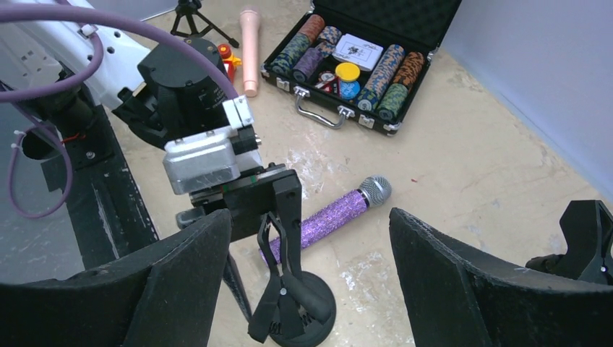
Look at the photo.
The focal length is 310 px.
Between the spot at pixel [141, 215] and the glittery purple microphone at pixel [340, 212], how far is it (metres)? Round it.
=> 0.33 m
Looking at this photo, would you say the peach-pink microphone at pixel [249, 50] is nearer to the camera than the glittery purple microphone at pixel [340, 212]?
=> No
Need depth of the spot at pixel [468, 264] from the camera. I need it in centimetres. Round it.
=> 8 cm
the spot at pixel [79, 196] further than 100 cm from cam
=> No
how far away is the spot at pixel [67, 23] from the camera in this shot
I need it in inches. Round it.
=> 10 in
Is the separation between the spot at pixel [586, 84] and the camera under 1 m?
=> Yes
